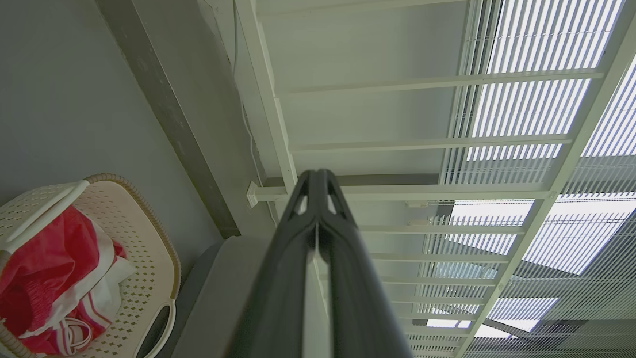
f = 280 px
### Give the depth of the spot at pixel <212, 46> relative to the camera. Don't use digits.
Seventy-seven centimetres.

### Of the spot at pixel <177, 220> and the spot at pixel <161, 250>, which is a longer way from the camera?
The spot at pixel <177, 220>.

### Say the depth of the spot at pixel <440, 270>. Don't use digits.
One hundred thirty-five centimetres.

### Okay, the spot at pixel <495, 114> versus the spot at pixel <75, 86>: which one's closer to the camera?
The spot at pixel <75, 86>.

### Checking: how far is the spot at pixel <142, 150> from my camera right now? Don't use digits.
Sixty-one centimetres.

### Please estimate how far the spot at pixel <440, 270> lies from the spot at pixel <142, 150>. Don't use digits.
One hundred thirty-one centimetres.

